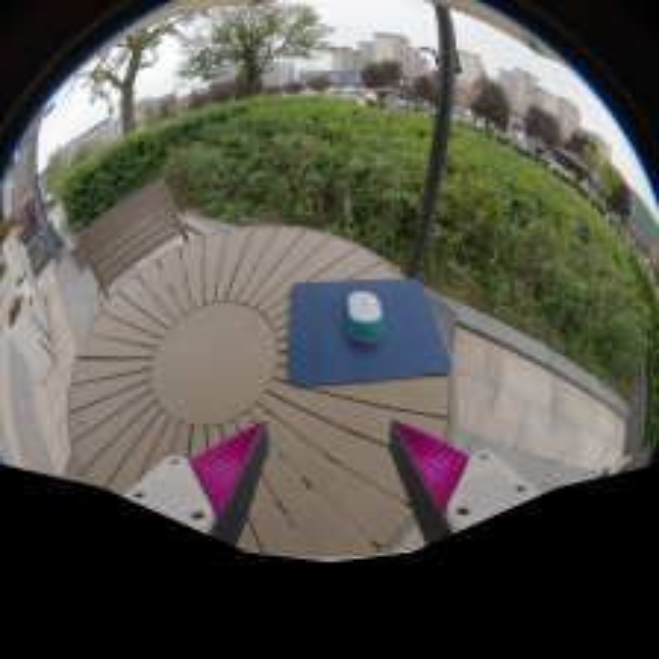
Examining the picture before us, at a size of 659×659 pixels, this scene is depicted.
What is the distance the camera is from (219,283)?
49.1 cm

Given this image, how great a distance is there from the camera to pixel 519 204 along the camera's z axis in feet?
3.686

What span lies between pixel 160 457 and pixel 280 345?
269 mm

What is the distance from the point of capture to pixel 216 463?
0.102 metres

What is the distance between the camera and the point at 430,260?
1.464 metres

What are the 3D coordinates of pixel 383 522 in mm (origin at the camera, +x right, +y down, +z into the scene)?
(68, 243, 248)

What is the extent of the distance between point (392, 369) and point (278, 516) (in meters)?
0.266

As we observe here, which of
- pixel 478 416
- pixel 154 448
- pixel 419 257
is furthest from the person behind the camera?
pixel 478 416

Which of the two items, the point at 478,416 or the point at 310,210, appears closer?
the point at 478,416

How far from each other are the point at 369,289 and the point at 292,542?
0.435m

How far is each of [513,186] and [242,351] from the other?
1.736 metres

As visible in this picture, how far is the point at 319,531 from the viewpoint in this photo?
24.3 centimetres

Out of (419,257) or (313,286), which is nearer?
(313,286)

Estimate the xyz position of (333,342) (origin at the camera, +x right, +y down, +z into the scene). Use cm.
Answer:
(0.6, 2.2, 40.6)

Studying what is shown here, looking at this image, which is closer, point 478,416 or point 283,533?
point 283,533

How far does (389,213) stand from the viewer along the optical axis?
142.3cm

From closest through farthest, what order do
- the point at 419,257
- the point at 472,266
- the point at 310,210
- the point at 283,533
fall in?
the point at 283,533, the point at 419,257, the point at 472,266, the point at 310,210

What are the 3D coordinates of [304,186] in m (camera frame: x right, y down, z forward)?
(-0.181, -1.009, 1.633)

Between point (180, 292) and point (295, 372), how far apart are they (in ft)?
1.048

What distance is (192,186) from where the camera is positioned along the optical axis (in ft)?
6.577

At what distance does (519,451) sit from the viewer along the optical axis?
3.051 ft

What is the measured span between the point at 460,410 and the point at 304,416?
105.8cm

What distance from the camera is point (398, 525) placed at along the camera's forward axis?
24.4cm
